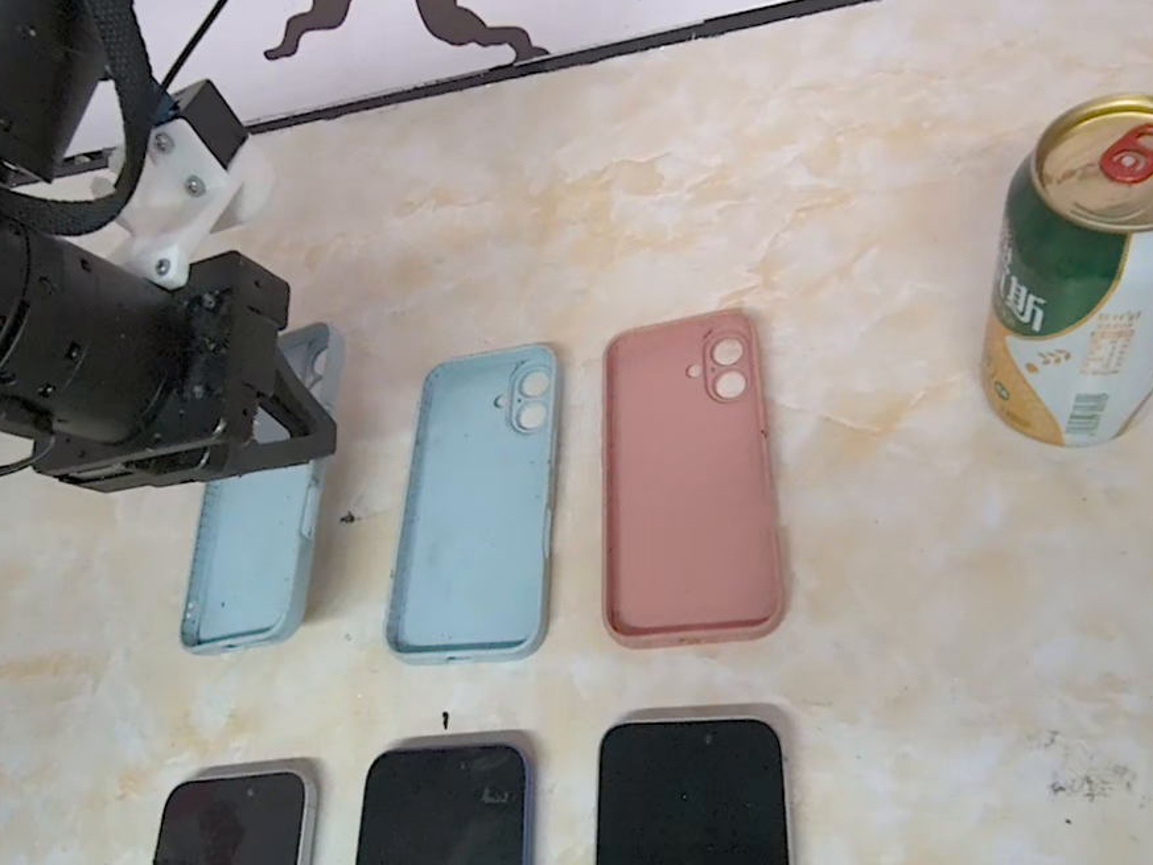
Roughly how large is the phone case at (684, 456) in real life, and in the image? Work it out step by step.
Physical size ≈ 15.2 cm
Edges: (676, 320), (697, 641)
Size in the image = √((697 - 676)² + (641 - 320)²) = 322 px
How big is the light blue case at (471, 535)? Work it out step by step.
Physical size ≈ 15.1 cm
Edges: (464, 660), (483, 354)
Size in the image = √((483 - 464)² + (660 - 354)²) = 307 px
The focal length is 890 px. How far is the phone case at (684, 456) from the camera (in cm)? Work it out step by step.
Distance = focal length · physical size / size in the image = 890 · 15.2 / 322 = 42.0 cm
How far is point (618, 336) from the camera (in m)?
0.44
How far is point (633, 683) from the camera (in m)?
0.36
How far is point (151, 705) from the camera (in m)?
0.42
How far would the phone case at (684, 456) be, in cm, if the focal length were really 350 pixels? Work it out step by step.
Distance = focal length · physical size / size in the image = 350 · 15.2 / 322 = 16.5 cm
